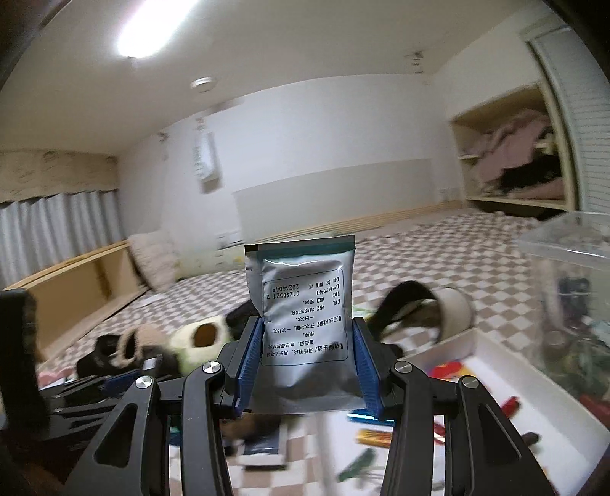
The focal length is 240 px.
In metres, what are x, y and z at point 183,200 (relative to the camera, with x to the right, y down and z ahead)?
(-0.723, -0.365, 1.209)

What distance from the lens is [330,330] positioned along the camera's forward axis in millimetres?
109

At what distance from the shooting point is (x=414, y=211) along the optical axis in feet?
4.051

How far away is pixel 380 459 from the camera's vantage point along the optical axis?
180 mm

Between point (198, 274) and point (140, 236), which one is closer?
point (140, 236)

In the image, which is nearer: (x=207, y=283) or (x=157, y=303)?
(x=157, y=303)

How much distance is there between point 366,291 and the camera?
625mm

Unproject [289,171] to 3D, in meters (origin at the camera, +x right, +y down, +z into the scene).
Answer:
(-0.096, -0.482, 1.183)

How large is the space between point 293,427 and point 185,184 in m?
1.339

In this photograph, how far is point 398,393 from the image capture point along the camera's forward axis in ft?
0.217

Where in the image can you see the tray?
(549,389)

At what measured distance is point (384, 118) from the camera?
110.1 cm

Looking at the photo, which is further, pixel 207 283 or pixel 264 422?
pixel 207 283

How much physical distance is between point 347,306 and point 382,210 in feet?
4.053

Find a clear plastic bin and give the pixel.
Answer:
(572, 282)

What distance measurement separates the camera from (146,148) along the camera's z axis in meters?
1.109

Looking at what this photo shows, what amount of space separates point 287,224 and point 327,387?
3.902 feet

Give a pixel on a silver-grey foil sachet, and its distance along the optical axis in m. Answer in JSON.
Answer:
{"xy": [303, 324], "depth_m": 0.110}

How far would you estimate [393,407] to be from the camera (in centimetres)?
6.1

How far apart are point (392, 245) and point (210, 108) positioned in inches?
48.84
